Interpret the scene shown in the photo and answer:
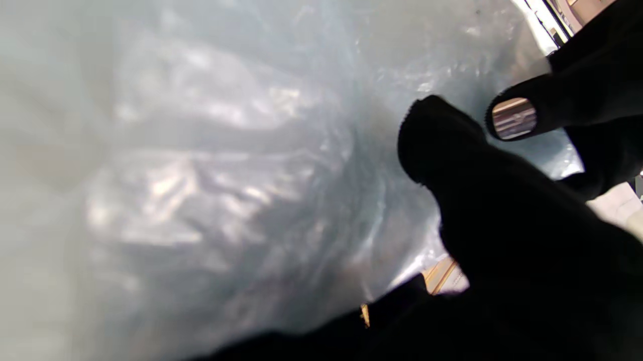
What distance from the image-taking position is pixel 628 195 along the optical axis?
849 millimetres

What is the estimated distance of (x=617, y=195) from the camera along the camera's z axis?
841mm
